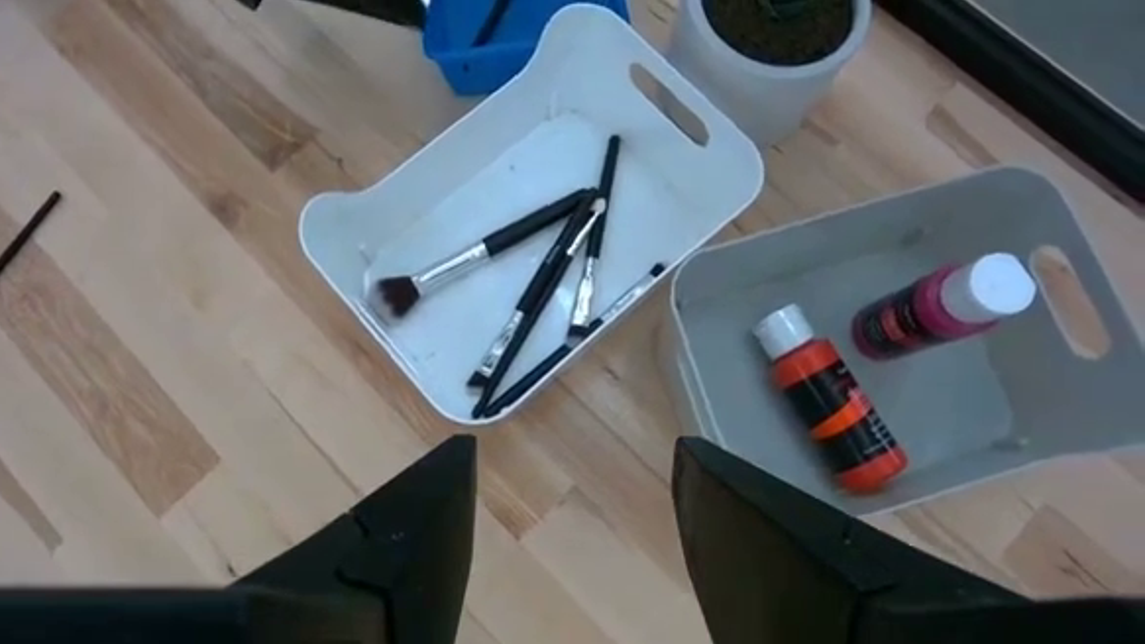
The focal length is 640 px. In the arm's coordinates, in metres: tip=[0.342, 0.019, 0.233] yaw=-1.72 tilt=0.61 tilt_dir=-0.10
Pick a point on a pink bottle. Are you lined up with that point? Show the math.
Pink bottle: at (963, 297)
Where the gripper would land, going straight down: (552, 498)
Gap right in the picture ≈ 0.176 m
Gap up in the picture ≈ 0.082 m
Picture right, in the arm's axes = (cos(yaw), sin(yaw)) = (cos(-1.72), sin(-1.72)) = (-0.149, -0.989)
Picture up, in the arm's axes = (-sin(yaw), cos(yaw)) = (0.989, -0.149)
Move = gap right × picture right + gap up × picture up = 0.176 × (-0.149, -0.989) + 0.082 × (0.989, -0.149) = (0.055, -0.186) m
Goal = tip + move = (0.342, 0.019) + (0.055, -0.186) = (0.397, -0.167) m
Length of the move = √(0.055² + (-0.186)²) = 0.194 m
Lined up (within 0.02 m)? 0.194 ≥ 0.02, so no
